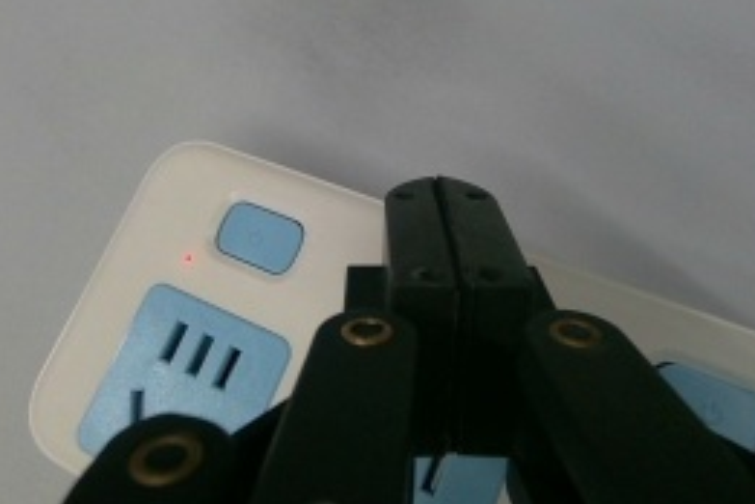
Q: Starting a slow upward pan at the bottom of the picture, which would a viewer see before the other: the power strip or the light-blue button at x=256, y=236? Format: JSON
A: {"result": "the power strip"}
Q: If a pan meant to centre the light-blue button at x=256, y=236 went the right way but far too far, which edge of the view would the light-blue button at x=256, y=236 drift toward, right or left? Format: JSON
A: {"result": "right"}
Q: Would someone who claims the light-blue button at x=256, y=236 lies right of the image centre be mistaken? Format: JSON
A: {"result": "yes"}
